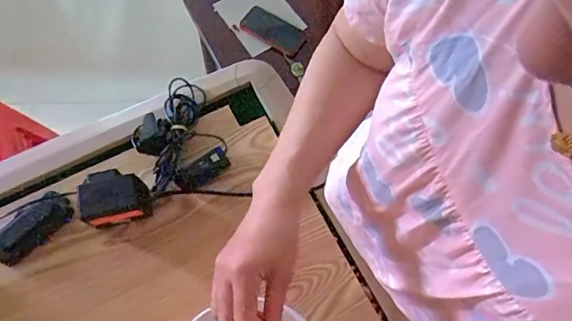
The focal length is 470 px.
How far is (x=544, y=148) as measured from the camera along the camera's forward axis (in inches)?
10.53

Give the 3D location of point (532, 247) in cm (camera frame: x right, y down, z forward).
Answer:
(15.3, 5.4, 29.7)

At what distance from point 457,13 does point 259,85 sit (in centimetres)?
46.2

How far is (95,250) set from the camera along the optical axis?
0.618 metres

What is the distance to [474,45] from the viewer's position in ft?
0.925

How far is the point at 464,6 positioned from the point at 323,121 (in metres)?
0.193

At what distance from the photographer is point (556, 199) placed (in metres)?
0.274

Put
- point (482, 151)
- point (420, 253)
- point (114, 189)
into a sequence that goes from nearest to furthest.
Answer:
point (482, 151) < point (420, 253) < point (114, 189)

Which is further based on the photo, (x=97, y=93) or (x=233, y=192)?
(x=97, y=93)

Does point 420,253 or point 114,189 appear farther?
point 114,189

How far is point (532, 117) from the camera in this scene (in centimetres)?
26.6

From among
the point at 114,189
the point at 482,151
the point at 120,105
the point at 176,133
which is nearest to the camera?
the point at 482,151

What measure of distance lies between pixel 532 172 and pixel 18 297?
61.4cm

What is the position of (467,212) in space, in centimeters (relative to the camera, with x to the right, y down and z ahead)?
(12.6, 3.6, 33.1)

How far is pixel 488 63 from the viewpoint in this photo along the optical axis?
27.7 cm

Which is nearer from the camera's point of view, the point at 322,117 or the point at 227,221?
the point at 322,117

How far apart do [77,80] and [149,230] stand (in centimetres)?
119.2

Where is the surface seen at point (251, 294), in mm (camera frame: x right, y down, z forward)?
(-28, 107, 379)

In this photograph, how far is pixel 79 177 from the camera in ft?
2.166

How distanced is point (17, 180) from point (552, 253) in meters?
0.656

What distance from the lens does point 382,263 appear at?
1.652ft

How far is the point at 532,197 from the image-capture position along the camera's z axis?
287 mm

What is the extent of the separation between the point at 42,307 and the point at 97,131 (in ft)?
0.828
